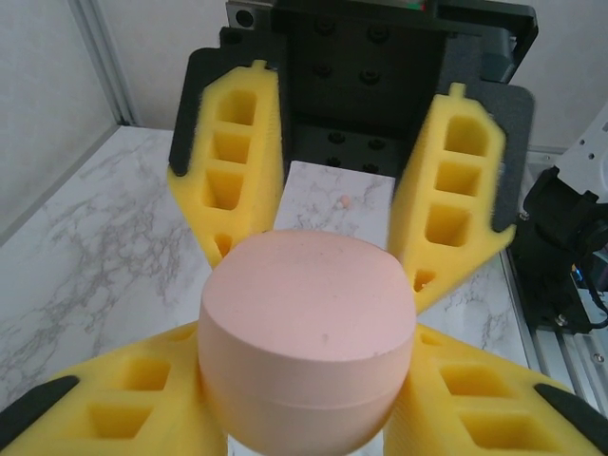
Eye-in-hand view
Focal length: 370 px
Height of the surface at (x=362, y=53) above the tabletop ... 35 centimeters
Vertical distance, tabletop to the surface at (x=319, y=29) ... 36 centimeters
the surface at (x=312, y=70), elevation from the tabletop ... 34 centimeters
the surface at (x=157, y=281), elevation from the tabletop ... 0 centimeters
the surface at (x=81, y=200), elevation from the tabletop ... 0 centimeters
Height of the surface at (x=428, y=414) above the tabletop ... 34 centimeters
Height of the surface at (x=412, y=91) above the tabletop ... 34 centimeters
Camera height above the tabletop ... 39 centimeters
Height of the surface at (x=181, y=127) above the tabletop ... 34 centimeters
